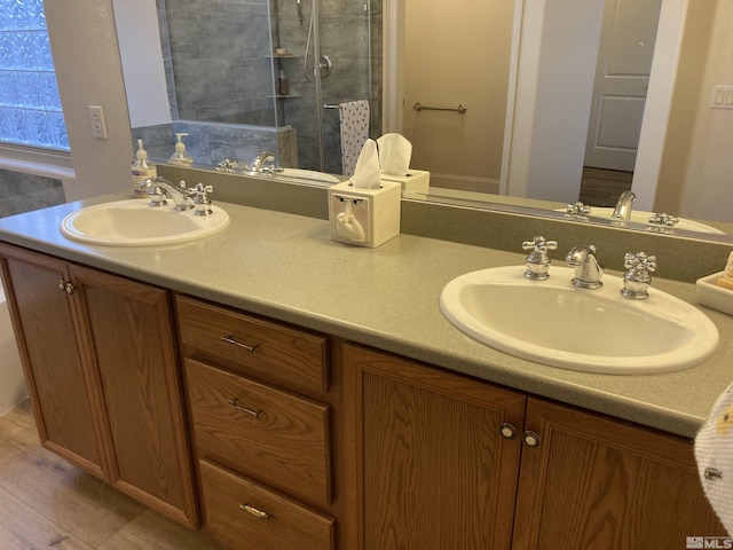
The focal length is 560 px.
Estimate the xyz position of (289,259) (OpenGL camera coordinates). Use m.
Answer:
(-0.20, 0.04, -1.42)

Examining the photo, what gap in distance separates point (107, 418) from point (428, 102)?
130 cm

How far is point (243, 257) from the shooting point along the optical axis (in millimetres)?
1439

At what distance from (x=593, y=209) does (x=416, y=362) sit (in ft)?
2.15

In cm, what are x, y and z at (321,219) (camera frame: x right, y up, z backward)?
(-14, 17, -176)

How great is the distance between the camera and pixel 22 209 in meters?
2.99

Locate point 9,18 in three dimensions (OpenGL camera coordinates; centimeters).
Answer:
(-183, 131, -288)

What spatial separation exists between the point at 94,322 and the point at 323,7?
1136 mm

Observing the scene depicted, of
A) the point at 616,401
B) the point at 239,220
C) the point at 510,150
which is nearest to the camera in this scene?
the point at 616,401

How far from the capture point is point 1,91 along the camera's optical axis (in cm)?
308

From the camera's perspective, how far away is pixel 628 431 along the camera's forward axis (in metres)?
0.85

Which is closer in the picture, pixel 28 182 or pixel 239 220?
pixel 239 220

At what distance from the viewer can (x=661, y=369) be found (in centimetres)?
89

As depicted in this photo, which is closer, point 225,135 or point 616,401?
point 616,401

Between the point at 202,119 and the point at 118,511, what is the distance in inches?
54.6

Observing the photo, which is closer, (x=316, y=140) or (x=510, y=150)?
(x=510, y=150)

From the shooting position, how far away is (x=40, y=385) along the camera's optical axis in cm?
183

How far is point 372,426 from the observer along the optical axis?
44.9 inches

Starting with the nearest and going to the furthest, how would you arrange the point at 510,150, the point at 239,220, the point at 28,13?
the point at 510,150
the point at 239,220
the point at 28,13

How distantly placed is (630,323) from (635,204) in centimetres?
36

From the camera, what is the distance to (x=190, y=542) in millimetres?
1732

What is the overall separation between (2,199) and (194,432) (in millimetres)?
2331

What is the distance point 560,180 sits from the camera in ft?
4.58
